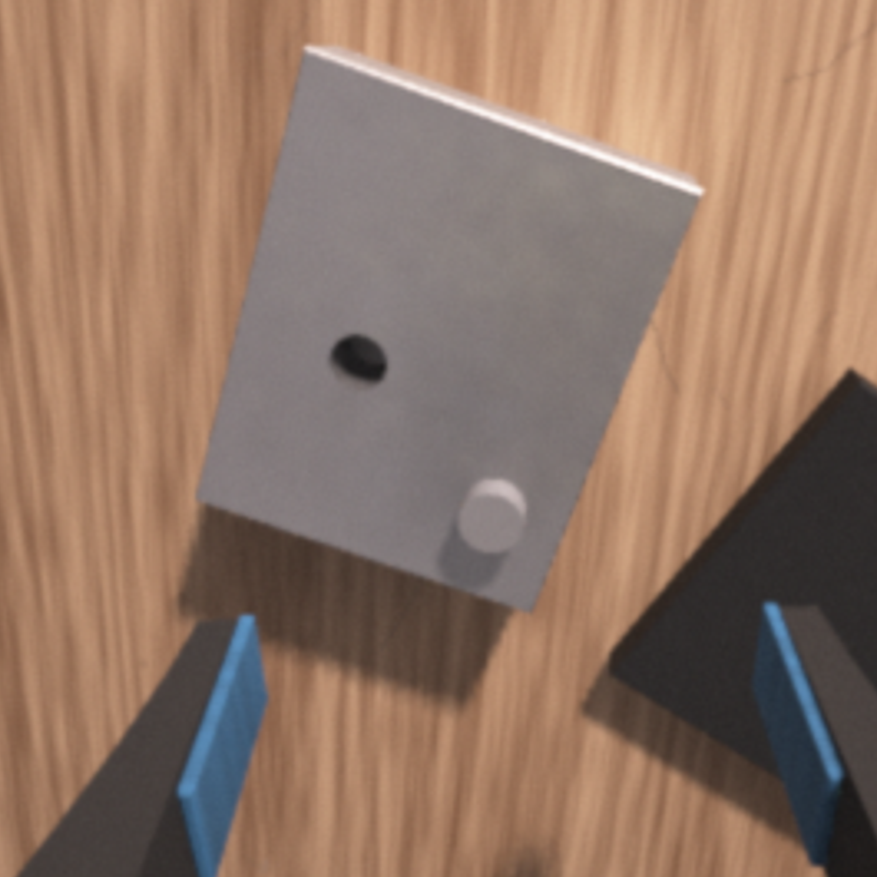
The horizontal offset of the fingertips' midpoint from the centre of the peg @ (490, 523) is 9 millimetres.
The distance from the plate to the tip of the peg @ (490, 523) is 7 millimetres.
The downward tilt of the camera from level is 66°.
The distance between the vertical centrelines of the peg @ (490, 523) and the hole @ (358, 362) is 38 millimetres.
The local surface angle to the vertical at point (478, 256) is 90°.
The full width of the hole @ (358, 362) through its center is 11 millimetres.
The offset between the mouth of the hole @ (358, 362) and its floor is 16 millimetres.
